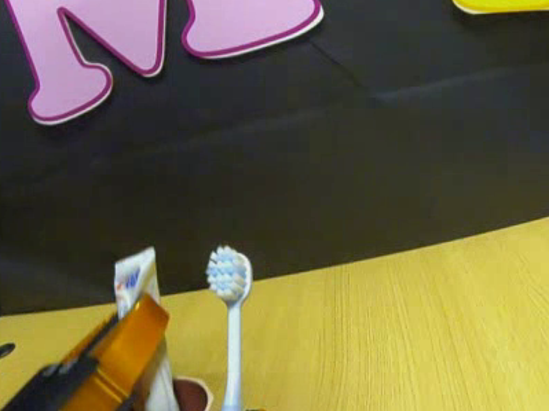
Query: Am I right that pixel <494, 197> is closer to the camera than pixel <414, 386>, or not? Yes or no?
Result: no
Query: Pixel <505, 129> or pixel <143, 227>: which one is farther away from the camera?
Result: pixel <143, 227>
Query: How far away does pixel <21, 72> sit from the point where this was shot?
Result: roughly 17.3 in
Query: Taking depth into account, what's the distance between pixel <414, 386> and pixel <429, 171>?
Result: roughly 11.0 in
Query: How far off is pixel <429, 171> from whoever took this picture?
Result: roughly 19.3 in
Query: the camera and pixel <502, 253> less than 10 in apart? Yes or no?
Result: no
